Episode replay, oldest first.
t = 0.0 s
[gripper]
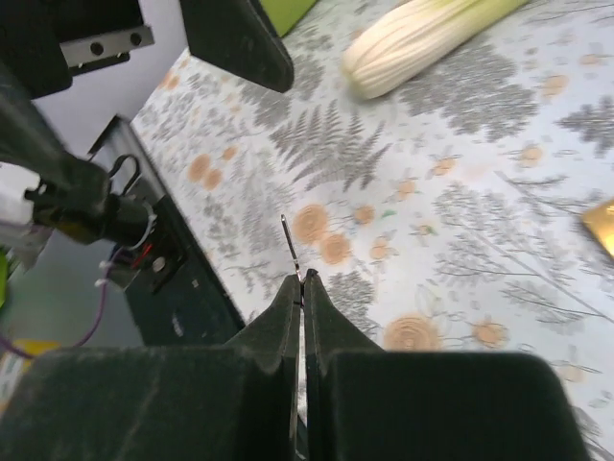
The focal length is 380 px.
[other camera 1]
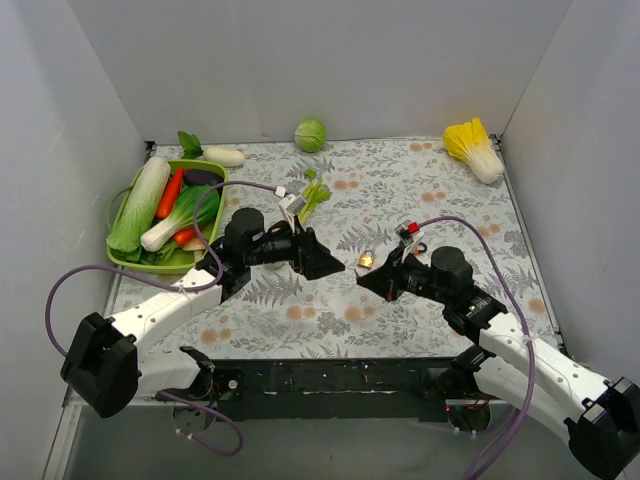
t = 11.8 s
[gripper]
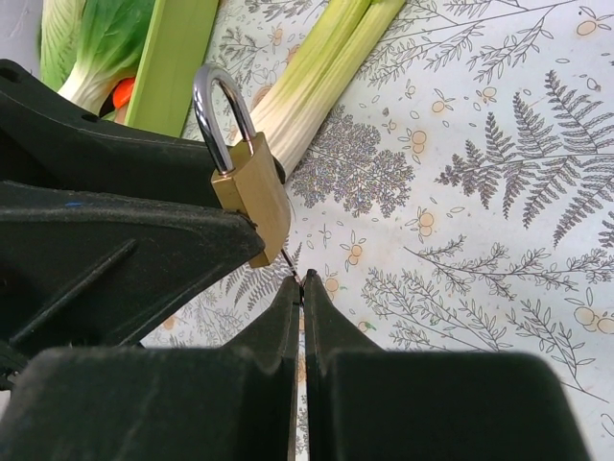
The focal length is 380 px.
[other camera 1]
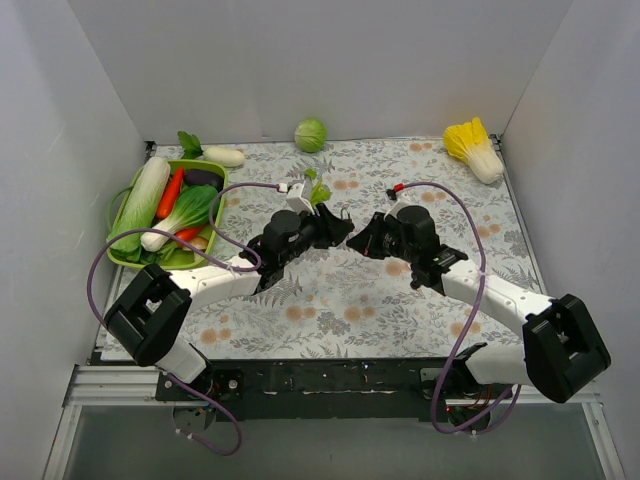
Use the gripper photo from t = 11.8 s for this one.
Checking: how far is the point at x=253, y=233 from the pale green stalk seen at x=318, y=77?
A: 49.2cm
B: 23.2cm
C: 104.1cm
B
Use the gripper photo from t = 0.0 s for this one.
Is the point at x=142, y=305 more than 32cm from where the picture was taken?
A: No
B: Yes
B
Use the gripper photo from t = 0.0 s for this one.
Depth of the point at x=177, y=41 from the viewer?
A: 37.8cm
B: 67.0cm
B
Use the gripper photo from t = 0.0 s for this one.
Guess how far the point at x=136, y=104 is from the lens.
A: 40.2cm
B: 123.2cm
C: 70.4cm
C
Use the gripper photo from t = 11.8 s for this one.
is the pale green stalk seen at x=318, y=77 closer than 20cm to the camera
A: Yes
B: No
B
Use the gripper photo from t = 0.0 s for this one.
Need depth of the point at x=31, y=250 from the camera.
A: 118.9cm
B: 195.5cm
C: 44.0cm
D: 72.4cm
D
